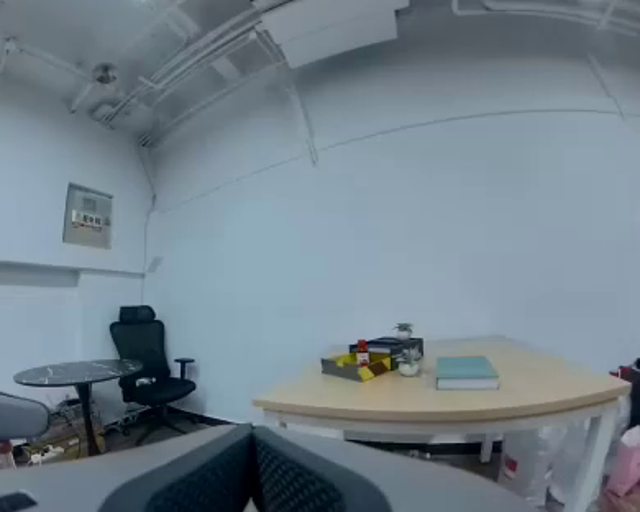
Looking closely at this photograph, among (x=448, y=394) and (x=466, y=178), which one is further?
(x=466, y=178)

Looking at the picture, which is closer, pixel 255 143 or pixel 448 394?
pixel 448 394

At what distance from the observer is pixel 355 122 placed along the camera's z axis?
184.8 centimetres

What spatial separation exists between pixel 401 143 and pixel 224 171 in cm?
146.4

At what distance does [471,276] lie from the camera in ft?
4.859

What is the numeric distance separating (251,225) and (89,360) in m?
1.853

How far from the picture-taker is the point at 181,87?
2.078m

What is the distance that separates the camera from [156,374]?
5.614ft

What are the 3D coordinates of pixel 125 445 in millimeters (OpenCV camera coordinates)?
(-1430, 1454, 1153)

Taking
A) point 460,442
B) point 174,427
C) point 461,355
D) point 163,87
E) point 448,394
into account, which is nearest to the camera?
point 448,394

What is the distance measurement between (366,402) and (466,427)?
0.248 metres

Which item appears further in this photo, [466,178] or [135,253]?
[135,253]

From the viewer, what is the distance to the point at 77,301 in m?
1.438

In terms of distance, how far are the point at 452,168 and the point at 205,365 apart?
7.923 feet

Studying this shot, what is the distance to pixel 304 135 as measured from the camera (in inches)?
75.74

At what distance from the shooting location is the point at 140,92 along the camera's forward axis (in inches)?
70.66

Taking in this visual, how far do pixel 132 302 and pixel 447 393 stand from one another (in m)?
2.528

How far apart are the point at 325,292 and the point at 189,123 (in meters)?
2.312

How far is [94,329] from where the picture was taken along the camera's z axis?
1.487 meters

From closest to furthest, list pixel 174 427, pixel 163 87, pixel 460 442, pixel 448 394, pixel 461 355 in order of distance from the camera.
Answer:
pixel 448 394 → pixel 461 355 → pixel 460 442 → pixel 174 427 → pixel 163 87

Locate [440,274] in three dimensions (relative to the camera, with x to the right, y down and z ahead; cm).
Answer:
(74.5, 9.8, 153.4)

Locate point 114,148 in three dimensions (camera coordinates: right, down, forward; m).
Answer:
(-2.055, -1.261, 1.984)

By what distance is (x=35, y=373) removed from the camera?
723 millimetres
